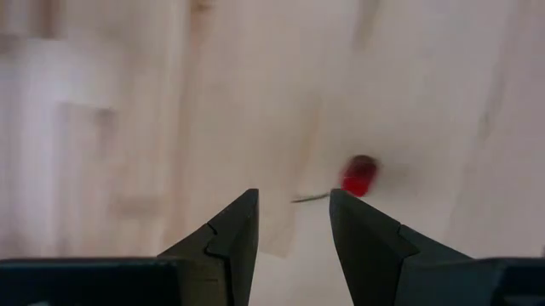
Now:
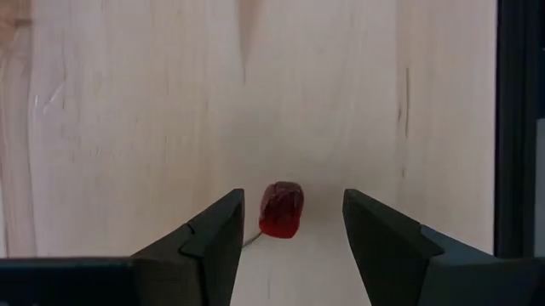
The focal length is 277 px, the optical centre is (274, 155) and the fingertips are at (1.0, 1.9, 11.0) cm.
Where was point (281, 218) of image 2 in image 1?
[354, 182]
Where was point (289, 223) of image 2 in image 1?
[361, 186]
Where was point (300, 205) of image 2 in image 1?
[372, 173]
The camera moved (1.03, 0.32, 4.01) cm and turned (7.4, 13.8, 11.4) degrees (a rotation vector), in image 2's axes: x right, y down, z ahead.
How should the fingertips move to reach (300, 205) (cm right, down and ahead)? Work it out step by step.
Same point in image 1: (372, 173)
Lens distortion: small, but there's too little parallax to triangulate reliably
Estimated depth ~ 12.4 cm
Right of the camera = (x - centre x) * depth / focal length = (300 - 274) * 12.4 / 277 = 1.2 cm
Down from the camera = (y - centre y) * depth / focal length = (205 - 155) * 12.4 / 277 = 2.2 cm
From the fingertips = (right, down, depth) - fingertips = (1.2, 2.2, 12.4) - (1.0, 1.9, 11.0) = (0.2, 0.3, 1.4) cm
Is that point where the fingertips would close? maybe
